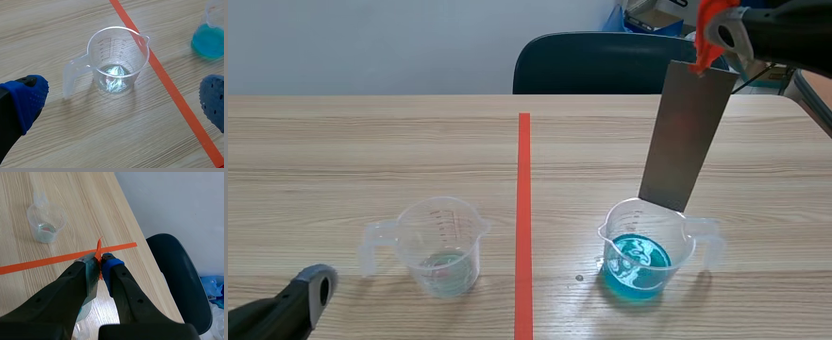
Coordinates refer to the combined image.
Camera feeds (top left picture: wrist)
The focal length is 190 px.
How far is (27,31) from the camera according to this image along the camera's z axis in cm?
40.2

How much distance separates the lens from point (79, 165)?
0.967 feet

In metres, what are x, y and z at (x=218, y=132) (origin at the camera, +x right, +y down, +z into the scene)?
(0.179, 0.081, 0.326)

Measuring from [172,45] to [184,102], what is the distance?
0.425ft

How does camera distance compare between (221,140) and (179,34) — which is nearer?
(221,140)

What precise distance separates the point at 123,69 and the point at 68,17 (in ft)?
0.603

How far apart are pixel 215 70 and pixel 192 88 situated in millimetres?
69

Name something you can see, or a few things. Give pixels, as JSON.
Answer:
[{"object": "clear beaker", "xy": [115, 60]}]

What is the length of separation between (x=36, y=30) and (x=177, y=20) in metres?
0.320

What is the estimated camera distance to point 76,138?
311mm

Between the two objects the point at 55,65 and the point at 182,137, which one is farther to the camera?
the point at 55,65

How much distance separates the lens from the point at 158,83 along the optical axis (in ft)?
1.192

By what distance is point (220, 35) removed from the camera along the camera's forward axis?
1.105 ft

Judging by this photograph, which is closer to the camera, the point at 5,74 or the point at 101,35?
the point at 101,35

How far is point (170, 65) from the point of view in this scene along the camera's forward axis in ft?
1.259

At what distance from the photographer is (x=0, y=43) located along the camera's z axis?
38.5cm

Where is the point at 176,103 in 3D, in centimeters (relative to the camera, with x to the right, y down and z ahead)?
(11.4, 3.4, 34.7)

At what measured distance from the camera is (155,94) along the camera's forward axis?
35.3 cm
